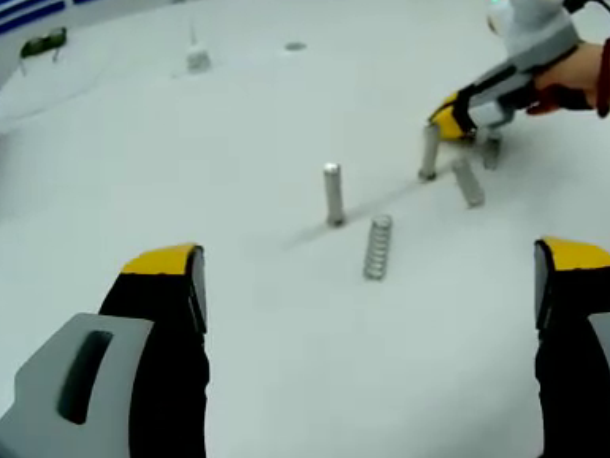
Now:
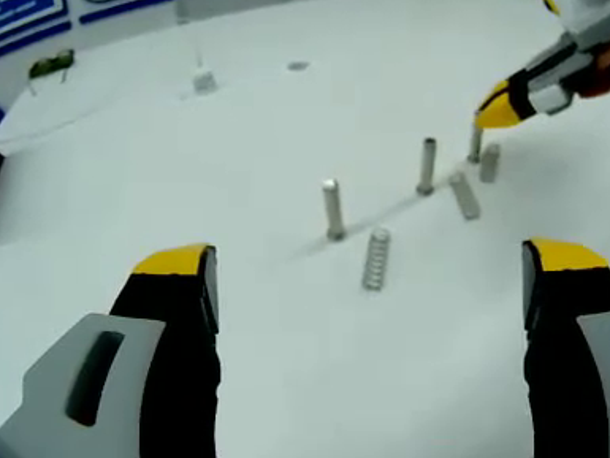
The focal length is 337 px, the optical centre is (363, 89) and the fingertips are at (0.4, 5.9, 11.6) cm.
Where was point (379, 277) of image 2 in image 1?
[382, 266]
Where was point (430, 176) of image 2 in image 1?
[432, 161]
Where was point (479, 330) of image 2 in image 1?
[482, 324]
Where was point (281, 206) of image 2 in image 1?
[278, 191]
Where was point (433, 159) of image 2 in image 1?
[435, 143]
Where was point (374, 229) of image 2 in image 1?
[376, 215]
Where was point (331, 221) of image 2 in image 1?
[332, 206]
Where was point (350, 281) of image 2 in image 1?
[351, 269]
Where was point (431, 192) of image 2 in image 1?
[434, 178]
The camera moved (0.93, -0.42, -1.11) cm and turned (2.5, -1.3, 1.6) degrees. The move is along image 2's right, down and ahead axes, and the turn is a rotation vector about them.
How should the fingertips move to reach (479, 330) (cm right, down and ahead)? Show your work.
Same point in image 1: (482, 324)
Lens distortion: too large to triangulate
Depth by eye ≈ 17.4 cm
Right of the camera ≈ 7.8 cm
Down from the camera ≈ 16.3 cm
Offset = (right, down, depth) - fingertips = (7.8, 16.3, 17.4) - (0.4, 5.9, 11.6) = (7.4, 10.4, 5.8) cm
Between the fingers? no
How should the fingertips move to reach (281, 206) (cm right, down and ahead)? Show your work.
Same point in image 1: (278, 191)
Lens distortion: small
Corrected for the turn = (278, 191) rotated by (-2.5, 1.3, -1.6) degrees = (288, 209)
Shift in x = 288 - 281 = 7 px, too small to triangulate
Depth by eye ≈ 29.2 cm
Right of the camera ≈ -7.6 cm
Down from the camera ≈ 10.9 cm
Offset = (right, down, depth) - fingertips = (-7.6, 10.9, 29.2) - (0.4, 5.9, 11.6) = (-8.0, 5.0, 17.6) cm
Between the fingers? no
